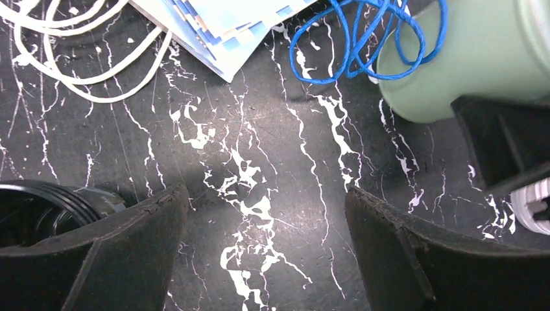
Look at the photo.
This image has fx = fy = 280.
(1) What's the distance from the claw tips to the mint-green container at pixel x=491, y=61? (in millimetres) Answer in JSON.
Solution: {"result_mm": 159}
